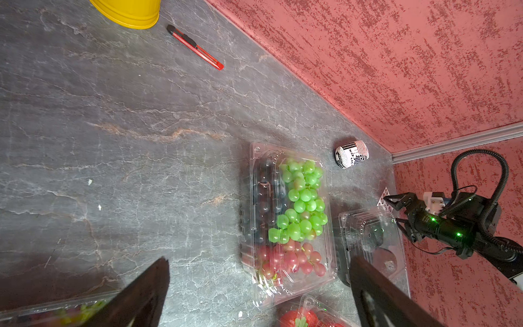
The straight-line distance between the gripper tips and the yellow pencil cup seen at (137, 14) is 34.1 cm.
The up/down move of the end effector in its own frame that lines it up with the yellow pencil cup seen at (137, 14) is 14.5 cm up.
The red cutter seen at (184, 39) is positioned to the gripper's left.
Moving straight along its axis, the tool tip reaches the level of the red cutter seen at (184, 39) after 30.4 cm.
